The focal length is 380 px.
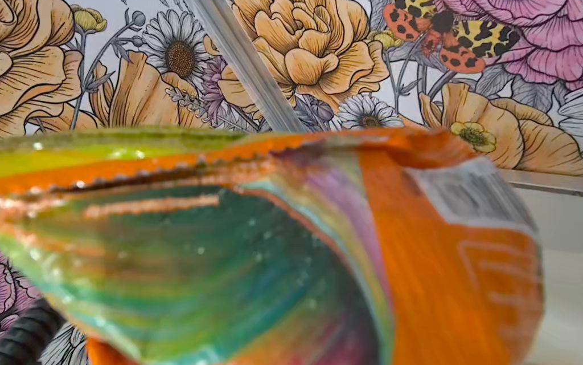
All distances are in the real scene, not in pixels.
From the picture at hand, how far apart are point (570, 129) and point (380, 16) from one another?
0.260m

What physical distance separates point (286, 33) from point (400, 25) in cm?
19.9

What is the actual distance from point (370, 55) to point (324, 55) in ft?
0.269

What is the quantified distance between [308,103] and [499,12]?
373 mm

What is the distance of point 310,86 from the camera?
0.695 m

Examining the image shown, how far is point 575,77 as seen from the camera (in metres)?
0.420

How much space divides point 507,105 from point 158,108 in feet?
1.647

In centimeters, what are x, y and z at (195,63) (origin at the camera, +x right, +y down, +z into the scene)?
(-16.6, -18.8, 65.5)

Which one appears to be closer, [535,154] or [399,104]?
[535,154]

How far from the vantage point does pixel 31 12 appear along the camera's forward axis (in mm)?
487

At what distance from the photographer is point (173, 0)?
0.614 metres

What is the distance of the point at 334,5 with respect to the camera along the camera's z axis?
0.530 m

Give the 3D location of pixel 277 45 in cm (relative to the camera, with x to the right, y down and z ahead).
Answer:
(-2.6, -21.5, 66.2)

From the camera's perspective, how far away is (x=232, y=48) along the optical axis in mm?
691

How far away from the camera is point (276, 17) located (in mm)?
608

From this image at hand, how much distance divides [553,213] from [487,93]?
159mm

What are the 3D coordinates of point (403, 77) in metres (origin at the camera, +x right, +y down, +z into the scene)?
(0.157, -0.136, 0.556)

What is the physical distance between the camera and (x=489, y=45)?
0.448 meters

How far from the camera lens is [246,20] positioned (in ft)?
2.152
